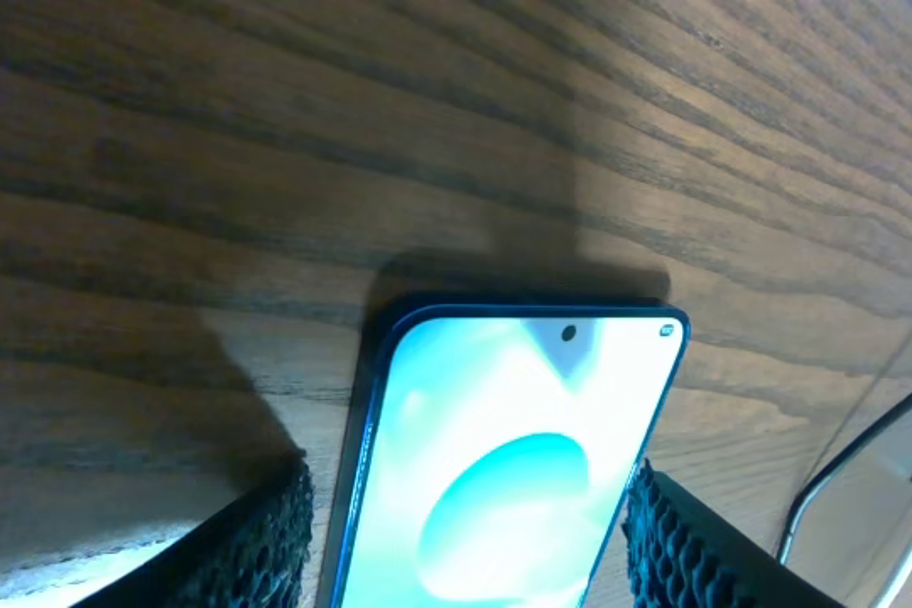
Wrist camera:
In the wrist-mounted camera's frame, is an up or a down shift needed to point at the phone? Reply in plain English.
Judging by the wrist camera, the tool tip reaches alignment with the phone by moving up.
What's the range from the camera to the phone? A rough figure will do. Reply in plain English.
Seen from the camera, the phone lies at a depth of 10cm.
